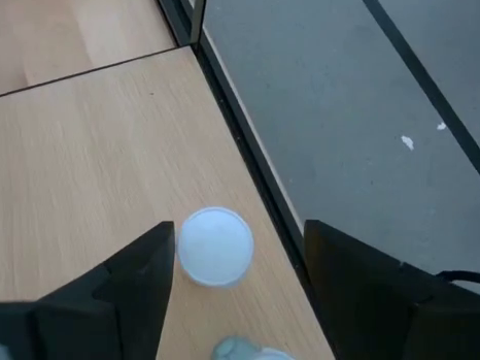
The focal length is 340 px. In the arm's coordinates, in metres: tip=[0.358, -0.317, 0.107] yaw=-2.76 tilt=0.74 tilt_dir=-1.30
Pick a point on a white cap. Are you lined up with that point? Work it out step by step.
White cap: at (215, 240)
Where the gripper would land if lowered straight down: (237, 235)
Offset right in the image ≈ -0.007 m
Offset up in the image ≈ -0.002 m
Image right, in the arm's axes = (cos(yaw), sin(yaw)) = (cos(-2.76), sin(-2.76)) = (-0.928, -0.372)
Image up, in the arm's axes = (-sin(yaw), cos(yaw)) = (0.372, -0.928)
Move = offset right × image right + offset up × image up = -0.007 × (-0.928, -0.372) + (-0.002) × (0.372, -0.928) = (0.006, 0.004) m
Target = tip + move = (0.358, -0.317) + (0.006, 0.004) = (0.364, -0.313) m
Distance to move = √(0.006² + 0.004²) = 0.007 m
Lined up (within 0.02 m)? 0.007 < 0.02, so yes
